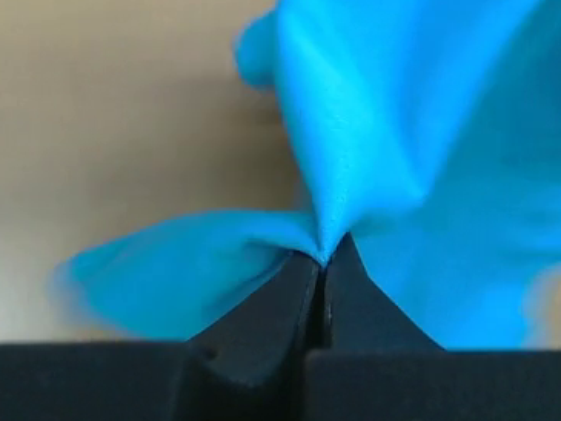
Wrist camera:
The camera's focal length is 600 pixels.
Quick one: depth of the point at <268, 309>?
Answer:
9.6 cm
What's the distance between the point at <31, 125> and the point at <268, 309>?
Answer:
30.9 cm
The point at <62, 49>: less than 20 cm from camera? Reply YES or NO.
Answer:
NO
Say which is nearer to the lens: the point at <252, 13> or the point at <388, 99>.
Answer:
the point at <388, 99>
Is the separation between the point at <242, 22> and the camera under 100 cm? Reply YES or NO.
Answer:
YES
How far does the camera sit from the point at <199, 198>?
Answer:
38.3 cm
